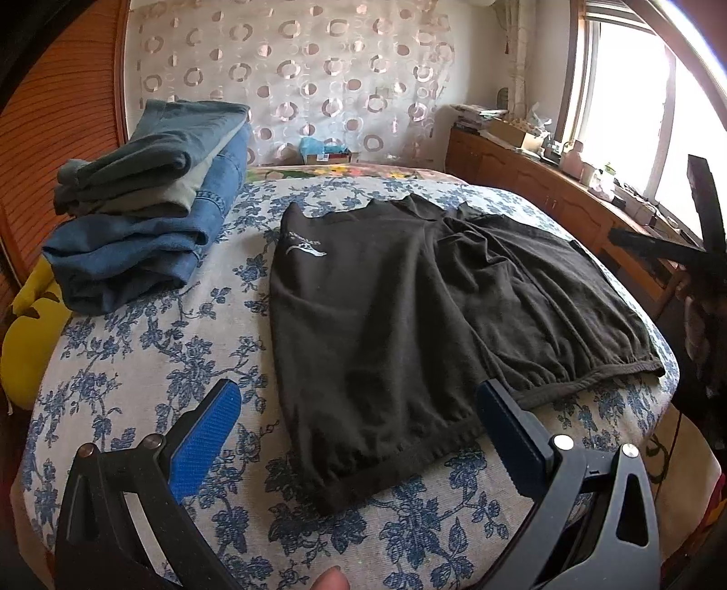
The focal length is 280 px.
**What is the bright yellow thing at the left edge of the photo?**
It looks like a yellow stuffed toy, only partly in view.

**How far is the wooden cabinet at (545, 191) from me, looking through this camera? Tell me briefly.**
Seen from the camera, the wooden cabinet at (545, 191) lies at a depth of 121.5 centimeters.

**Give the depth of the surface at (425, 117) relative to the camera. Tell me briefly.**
Relative to the camera, the surface at (425, 117) sits at a depth of 172.5 centimeters.

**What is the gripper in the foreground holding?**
Nothing, its jaws are open.

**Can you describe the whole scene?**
A dark garment is spread out on a surface covered with a white and blue floral cloth, and a stack of folded clothes sits to the left. Open black gripper jaws reach in from the bottom of the view. Behind are a patterned curtain, a wooden cabinet with clutter on top, and a bright window on the right.

